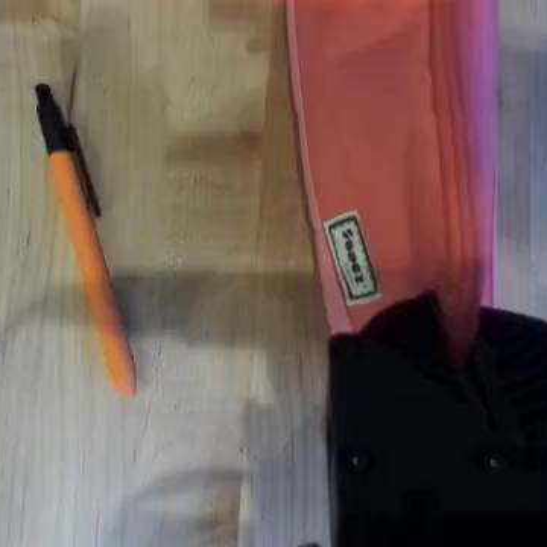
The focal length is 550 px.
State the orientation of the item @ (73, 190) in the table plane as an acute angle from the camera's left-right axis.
73°
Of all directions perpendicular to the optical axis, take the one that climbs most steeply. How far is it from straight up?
82°
